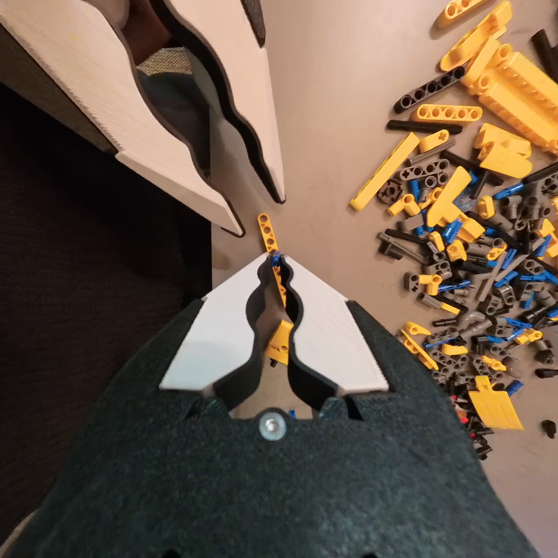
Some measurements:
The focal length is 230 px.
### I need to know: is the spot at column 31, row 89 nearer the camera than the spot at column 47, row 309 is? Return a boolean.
true

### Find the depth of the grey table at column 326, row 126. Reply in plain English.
Around 5.9 inches.

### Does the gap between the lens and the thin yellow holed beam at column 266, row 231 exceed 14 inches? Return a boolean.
false

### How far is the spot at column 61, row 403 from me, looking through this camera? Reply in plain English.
Roughly 5.7 inches from the viewpoint.

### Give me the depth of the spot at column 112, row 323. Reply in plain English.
Approximately 6.6 inches.

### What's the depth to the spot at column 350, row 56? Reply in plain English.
Roughly 5.5 inches.

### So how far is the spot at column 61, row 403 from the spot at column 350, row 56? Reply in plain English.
roughly 10.8 inches

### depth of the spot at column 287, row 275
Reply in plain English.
Roughly 4.9 inches from the viewpoint.

